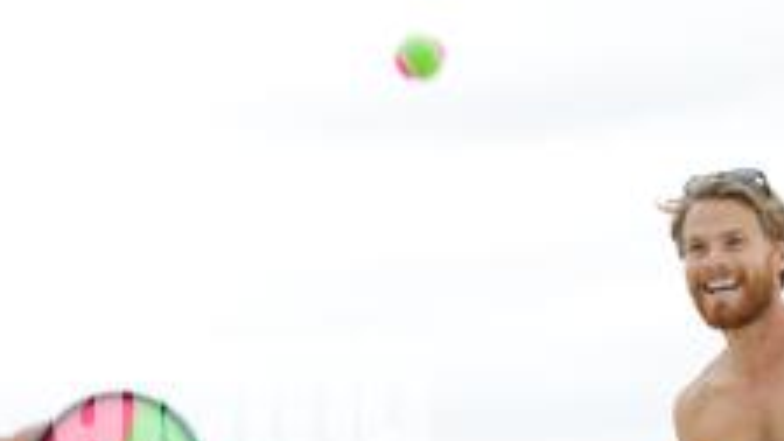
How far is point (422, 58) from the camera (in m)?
7.893
